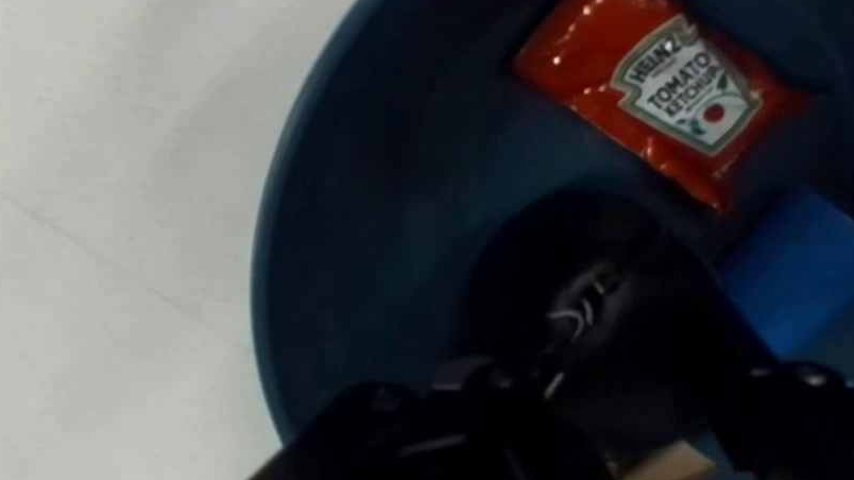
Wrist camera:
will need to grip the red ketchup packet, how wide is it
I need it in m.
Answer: 0.031 metres.
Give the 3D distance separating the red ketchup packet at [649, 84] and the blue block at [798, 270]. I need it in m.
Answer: 0.060 metres.
